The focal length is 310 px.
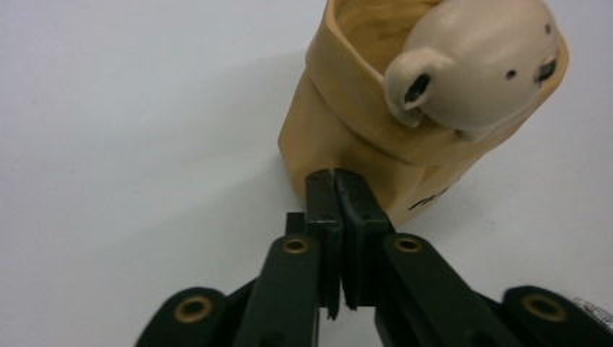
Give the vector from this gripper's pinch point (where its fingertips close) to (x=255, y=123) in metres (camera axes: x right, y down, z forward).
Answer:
(-0.036, -0.033, 0.048)

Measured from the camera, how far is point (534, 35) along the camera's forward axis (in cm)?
5.4

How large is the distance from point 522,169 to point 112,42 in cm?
23.9

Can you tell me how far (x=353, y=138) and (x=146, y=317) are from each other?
0.099 metres

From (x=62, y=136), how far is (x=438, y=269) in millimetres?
164

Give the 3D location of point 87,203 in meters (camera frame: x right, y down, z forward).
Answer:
(-0.091, 0.012, 0.130)

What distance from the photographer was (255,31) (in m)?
0.196

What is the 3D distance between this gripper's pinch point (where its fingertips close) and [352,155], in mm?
31

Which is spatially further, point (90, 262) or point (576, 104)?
point (576, 104)

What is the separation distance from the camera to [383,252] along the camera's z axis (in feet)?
0.219

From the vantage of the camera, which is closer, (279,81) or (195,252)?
(195,252)

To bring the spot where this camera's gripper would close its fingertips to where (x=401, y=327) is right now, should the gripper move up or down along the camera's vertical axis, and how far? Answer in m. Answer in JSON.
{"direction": "down", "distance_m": 0.024}

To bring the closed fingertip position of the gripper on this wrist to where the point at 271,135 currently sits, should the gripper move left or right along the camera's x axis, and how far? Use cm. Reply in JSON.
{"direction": "left", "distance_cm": 2.7}

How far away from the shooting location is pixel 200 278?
0.122 metres

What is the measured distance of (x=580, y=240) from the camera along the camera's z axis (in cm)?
15.5

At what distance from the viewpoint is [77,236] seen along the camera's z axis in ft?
0.403

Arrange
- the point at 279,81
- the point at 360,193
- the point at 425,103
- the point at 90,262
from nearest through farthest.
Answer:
the point at 425,103
the point at 360,193
the point at 90,262
the point at 279,81

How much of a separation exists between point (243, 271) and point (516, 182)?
0.485 feet

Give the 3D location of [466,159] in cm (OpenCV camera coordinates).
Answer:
(4.4, -0.4, 8.5)

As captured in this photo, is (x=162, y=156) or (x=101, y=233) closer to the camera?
(x=101, y=233)

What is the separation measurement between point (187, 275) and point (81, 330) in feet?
0.123

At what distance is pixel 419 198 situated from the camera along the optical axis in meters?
0.093

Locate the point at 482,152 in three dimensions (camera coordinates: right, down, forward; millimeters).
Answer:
(48, -6, 85)

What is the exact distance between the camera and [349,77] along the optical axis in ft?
0.263

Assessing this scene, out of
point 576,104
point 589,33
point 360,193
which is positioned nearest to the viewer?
point 360,193

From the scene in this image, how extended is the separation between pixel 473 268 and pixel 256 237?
9.8cm

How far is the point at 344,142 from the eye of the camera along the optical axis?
3.32 inches
